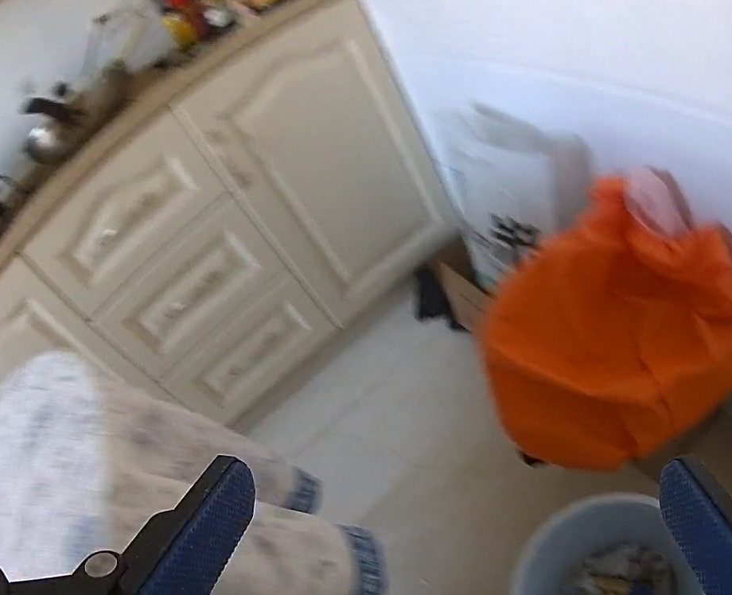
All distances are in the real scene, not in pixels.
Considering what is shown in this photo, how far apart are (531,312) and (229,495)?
0.540 metres

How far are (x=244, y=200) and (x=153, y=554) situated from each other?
3.079 ft

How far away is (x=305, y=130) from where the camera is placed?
94.4cm

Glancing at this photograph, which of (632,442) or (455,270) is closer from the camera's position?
(632,442)

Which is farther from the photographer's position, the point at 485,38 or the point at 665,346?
the point at 485,38

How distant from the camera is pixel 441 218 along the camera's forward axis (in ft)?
3.981

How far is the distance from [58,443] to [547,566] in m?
0.596

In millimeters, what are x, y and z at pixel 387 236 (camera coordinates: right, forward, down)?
(50, 1164, -144)

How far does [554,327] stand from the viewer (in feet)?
1.875

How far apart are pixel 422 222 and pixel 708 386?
0.833 m

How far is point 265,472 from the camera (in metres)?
0.497

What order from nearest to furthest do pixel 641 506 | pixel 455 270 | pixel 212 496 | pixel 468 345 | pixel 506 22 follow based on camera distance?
pixel 212 496 < pixel 641 506 < pixel 506 22 < pixel 455 270 < pixel 468 345

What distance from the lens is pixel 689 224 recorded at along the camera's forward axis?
528 millimetres

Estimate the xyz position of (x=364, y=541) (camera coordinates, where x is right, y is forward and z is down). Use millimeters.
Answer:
(-8, 400, 215)

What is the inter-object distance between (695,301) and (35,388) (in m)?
0.749

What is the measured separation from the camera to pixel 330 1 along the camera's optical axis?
2.714ft

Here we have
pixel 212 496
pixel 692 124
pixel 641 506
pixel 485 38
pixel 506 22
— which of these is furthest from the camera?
pixel 485 38

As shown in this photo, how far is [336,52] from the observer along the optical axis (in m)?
0.889

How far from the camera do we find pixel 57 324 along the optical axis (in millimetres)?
865

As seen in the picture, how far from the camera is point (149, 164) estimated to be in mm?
829

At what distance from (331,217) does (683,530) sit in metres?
1.024

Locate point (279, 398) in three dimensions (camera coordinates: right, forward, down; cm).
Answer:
(-22.7, 124.0, 25.5)

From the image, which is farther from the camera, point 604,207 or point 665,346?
point 604,207
